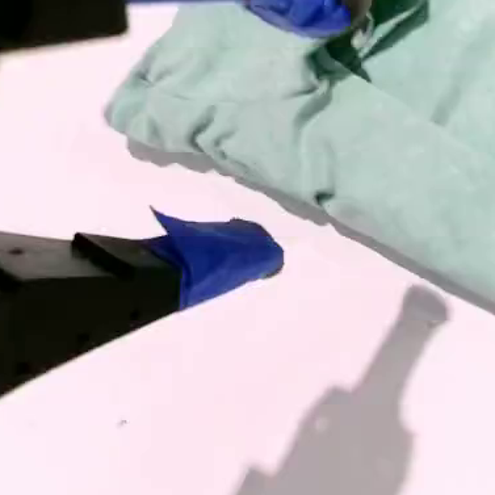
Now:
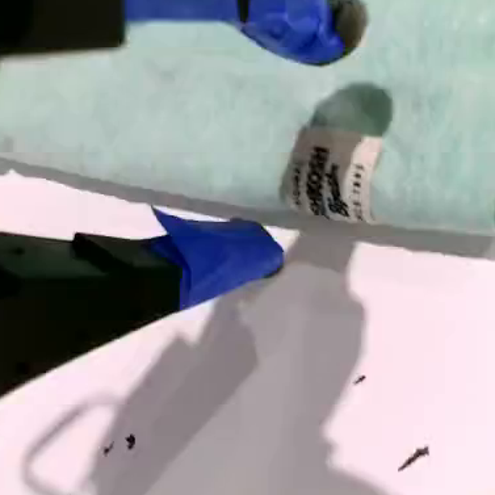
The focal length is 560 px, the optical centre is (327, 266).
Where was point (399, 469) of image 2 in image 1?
out of view
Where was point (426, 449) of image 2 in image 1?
out of view
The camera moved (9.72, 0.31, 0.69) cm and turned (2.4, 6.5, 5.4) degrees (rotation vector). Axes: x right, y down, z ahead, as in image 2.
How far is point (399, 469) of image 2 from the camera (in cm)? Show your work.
In image 1: out of view, so can't triangulate
Depth by eye ≈ 11.2 cm
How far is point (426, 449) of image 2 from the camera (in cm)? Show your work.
In image 1: out of view, so can't triangulate
Depth by eye ≈ 11.1 cm
